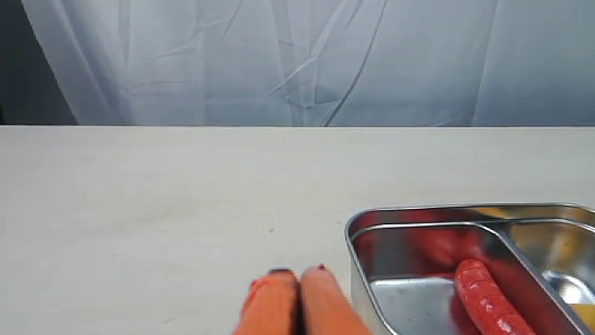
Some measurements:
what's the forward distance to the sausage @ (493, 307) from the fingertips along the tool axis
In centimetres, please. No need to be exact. 22 cm from the fingertips.
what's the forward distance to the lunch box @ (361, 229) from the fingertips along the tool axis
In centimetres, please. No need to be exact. 26 cm from the fingertips.
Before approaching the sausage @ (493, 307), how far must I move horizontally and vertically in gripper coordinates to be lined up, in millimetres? The in-plane displacement from the gripper axis to the sausage @ (493, 307) amounts to 134 mm to the right and 150 mm down.
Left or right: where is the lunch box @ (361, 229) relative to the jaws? Confirmed: right.
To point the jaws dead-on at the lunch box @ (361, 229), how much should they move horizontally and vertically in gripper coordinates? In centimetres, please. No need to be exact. You'd move 5 cm to the right and 12 cm down.
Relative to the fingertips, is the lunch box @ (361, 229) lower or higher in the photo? In the photo, the lunch box @ (361, 229) appears higher than the fingertips.
